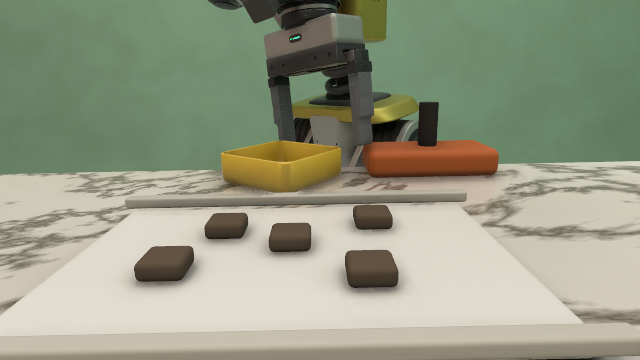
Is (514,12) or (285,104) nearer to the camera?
(285,104)

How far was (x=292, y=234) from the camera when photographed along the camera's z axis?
224mm

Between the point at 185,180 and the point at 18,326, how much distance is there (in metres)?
0.264

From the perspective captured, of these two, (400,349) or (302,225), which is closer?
(400,349)

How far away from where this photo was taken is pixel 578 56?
9.360 feet

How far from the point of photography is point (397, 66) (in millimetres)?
2858

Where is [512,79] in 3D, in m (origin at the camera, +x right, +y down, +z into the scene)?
(1.344, -0.701, 2.888)

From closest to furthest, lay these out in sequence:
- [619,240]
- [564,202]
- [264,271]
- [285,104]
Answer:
1. [264,271]
2. [619,240]
3. [564,202]
4. [285,104]

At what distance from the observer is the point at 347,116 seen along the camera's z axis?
0.817 m

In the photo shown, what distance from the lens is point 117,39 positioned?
9.169 ft

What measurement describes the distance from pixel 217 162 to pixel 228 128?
265 millimetres

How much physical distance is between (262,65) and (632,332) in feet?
9.444

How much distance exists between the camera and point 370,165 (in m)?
0.408

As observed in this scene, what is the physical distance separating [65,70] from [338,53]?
121.00 inches

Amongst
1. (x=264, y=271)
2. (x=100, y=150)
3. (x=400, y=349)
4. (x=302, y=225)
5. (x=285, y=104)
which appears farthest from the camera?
(x=100, y=150)

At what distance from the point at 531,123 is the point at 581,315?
10.352ft

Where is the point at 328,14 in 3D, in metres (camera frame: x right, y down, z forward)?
(0.008, -0.162, 0.405)

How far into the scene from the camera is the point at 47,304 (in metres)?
0.179

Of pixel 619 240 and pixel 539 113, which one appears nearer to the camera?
pixel 619 240

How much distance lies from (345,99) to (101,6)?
2590mm

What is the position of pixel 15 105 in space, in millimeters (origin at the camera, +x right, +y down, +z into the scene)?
(-2134, -522, 2900)

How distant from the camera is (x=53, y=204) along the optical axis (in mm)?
350

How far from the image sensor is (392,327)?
158 mm
